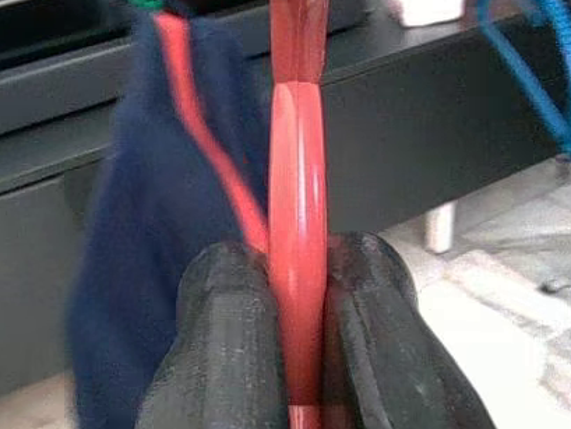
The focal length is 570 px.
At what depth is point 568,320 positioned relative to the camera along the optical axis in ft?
3.868

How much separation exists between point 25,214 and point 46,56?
323 mm

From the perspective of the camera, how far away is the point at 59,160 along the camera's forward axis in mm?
784

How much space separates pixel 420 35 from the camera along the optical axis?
1000 millimetres

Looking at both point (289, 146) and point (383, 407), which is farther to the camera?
point (289, 146)

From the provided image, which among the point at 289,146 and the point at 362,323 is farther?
the point at 289,146

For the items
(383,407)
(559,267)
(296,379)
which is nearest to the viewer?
(383,407)

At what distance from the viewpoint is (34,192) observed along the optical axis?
0.777 m

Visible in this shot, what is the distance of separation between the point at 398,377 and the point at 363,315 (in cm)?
1.1

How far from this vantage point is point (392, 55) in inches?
37.04

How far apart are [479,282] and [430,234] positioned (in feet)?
0.509

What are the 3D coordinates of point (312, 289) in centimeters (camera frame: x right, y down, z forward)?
(0.4, 1.1, 8.4)

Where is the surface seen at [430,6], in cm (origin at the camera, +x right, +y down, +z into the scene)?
(25.5, -36.7, 103.6)

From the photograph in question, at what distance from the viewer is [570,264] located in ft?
4.300

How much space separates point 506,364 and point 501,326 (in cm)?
10.2

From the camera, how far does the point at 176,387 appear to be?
0.062 m

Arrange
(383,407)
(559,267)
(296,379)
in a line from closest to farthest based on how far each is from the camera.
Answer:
(383,407), (296,379), (559,267)

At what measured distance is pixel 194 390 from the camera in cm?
6.0

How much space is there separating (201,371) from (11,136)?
3.025 feet

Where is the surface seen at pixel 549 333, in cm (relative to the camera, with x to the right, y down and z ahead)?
(52.0, 23.5, 115.5)

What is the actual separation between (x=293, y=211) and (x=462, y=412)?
0.127ft

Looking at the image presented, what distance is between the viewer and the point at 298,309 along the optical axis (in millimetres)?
83

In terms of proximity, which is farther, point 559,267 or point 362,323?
point 559,267
